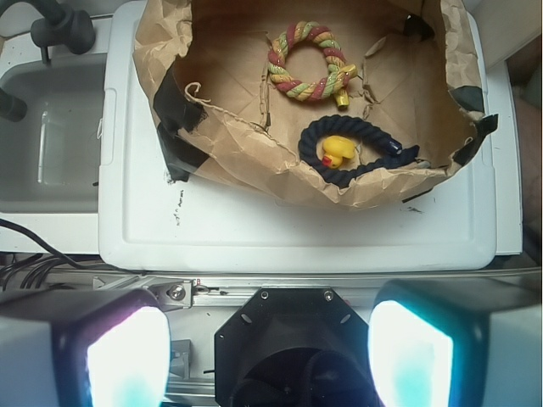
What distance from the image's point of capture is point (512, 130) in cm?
28.1

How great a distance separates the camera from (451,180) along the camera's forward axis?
277mm

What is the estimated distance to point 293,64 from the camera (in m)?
0.291

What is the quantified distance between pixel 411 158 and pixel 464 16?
0.126 meters

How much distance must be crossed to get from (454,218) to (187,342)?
0.295m

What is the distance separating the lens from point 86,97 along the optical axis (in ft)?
0.971

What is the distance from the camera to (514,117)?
281mm

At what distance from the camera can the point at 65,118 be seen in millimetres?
296

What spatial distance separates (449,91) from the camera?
182 mm

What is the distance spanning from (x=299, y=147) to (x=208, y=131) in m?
0.133

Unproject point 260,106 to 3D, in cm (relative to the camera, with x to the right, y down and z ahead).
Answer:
(0.3, -10.2, 28.1)

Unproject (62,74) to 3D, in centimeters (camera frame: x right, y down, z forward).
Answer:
(-22.4, -15.2, 30.0)

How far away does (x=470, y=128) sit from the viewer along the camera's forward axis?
0.174 m

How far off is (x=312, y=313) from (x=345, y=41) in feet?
0.916
